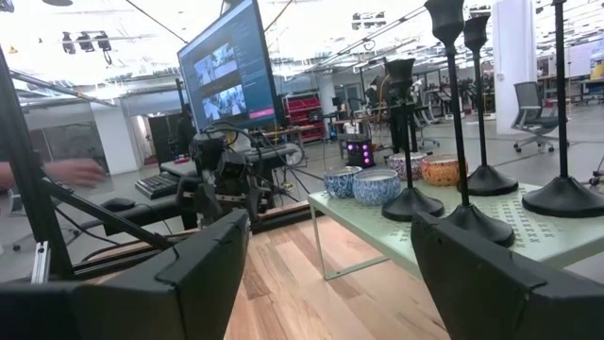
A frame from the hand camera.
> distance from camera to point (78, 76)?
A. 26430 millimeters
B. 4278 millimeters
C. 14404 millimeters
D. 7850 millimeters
B
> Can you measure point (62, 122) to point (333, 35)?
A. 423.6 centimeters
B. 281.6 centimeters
A
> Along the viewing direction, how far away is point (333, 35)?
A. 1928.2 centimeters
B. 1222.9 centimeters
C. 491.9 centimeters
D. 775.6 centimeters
C
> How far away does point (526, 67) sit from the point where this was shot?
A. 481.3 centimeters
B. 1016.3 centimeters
A
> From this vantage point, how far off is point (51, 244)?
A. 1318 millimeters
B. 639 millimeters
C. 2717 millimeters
B
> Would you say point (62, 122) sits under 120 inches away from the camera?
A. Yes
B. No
B
